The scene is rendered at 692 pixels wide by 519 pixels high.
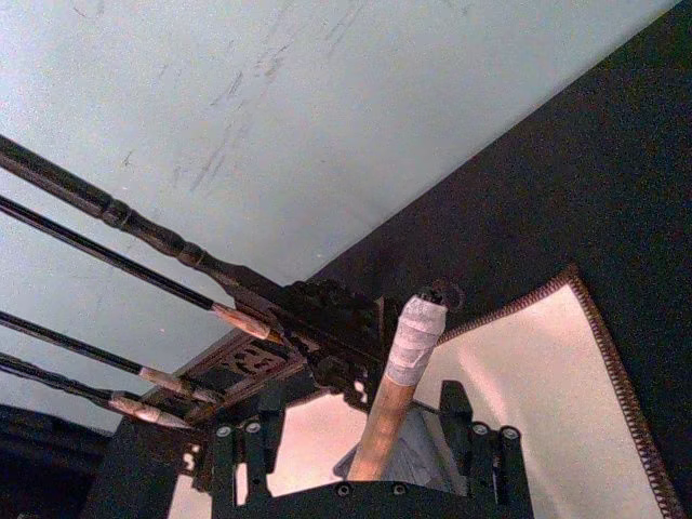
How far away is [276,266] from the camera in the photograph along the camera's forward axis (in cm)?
48.9

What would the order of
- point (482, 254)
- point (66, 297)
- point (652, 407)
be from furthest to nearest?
point (66, 297)
point (482, 254)
point (652, 407)

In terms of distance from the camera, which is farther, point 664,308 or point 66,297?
point 66,297

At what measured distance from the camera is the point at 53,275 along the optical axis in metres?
0.53

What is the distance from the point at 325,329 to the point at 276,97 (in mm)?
188

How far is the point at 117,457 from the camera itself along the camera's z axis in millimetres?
767

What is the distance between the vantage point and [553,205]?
0.27 meters

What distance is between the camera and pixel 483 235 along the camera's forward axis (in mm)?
300

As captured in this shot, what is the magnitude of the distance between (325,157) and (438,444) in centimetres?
25.6

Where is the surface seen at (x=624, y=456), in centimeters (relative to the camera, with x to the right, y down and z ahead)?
(11.4, 8.0, 17.2)

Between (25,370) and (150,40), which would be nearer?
(150,40)

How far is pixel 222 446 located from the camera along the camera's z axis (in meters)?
0.13

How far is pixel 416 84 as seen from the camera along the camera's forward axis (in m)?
0.32

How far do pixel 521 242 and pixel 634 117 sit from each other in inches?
3.76

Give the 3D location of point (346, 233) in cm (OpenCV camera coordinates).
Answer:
(0.3, -2.8, 44.0)

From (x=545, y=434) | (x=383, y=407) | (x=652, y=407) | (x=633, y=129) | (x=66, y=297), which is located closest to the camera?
(x=383, y=407)

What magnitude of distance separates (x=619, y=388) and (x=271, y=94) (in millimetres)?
294

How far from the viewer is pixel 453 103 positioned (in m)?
0.33

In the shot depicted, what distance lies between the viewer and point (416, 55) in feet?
0.99

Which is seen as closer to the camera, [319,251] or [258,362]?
[258,362]

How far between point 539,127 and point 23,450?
1.12 metres

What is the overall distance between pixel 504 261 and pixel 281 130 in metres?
0.21

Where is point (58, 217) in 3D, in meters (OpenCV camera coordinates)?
(-0.304, -0.045, 0.450)
